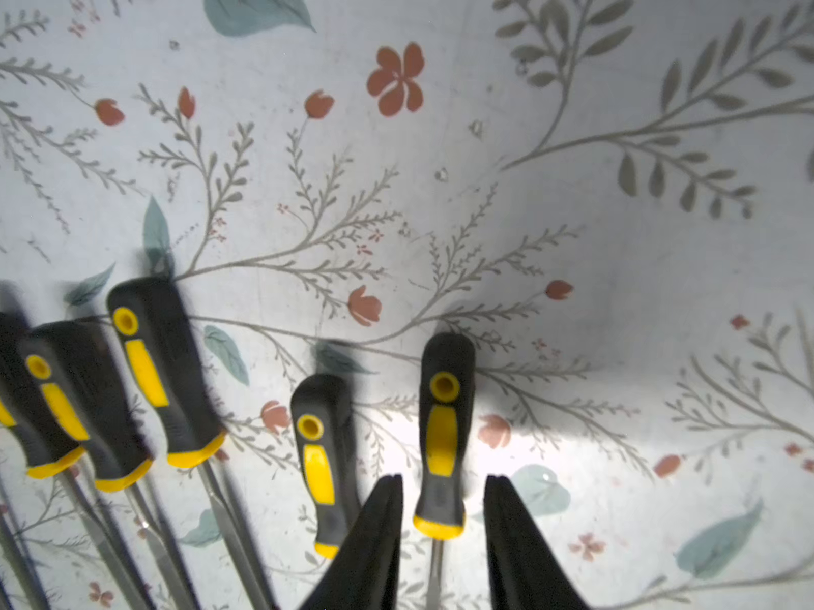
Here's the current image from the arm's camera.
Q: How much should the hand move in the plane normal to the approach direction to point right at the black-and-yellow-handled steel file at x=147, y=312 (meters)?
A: Left: 0.095 meters / up: 0.036 meters
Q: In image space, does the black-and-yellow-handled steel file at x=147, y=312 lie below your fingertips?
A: No
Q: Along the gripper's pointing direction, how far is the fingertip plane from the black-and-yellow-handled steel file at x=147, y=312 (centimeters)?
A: Around 3.2 centimeters
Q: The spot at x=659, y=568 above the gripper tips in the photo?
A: No
